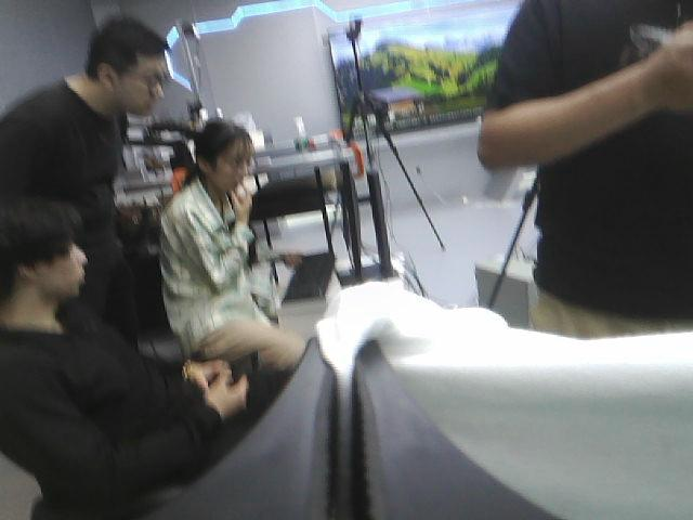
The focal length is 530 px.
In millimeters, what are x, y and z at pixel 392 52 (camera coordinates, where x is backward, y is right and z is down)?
(-3823, 359, -1288)

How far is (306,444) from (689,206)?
650 millimetres

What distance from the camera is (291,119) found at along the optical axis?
392.4 centimetres

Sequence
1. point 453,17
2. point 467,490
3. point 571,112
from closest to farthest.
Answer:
1. point 467,490
2. point 571,112
3. point 453,17

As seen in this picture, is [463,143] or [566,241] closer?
[566,241]

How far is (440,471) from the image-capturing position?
0.069m

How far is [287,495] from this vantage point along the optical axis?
0.062 metres

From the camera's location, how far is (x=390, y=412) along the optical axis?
0.277 ft

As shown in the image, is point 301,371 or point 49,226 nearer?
point 301,371

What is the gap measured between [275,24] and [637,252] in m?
3.596

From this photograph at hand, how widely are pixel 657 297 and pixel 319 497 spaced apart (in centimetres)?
72.2

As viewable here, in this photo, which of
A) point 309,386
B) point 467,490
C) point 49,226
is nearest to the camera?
point 467,490

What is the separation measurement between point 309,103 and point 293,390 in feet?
12.918

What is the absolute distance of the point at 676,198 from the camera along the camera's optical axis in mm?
597

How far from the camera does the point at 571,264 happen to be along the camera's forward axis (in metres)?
0.732

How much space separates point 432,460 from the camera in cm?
7.1

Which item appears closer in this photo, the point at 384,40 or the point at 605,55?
the point at 605,55

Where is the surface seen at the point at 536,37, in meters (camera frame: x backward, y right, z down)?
(-0.632, 0.227, -0.229)

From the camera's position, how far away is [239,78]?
3877 mm

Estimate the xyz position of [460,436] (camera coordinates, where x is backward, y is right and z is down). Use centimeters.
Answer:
(-12.2, 2.7, 4.6)

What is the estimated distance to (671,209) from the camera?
0.607 m

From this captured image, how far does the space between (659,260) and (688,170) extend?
0.124m

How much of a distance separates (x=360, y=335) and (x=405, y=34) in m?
3.983
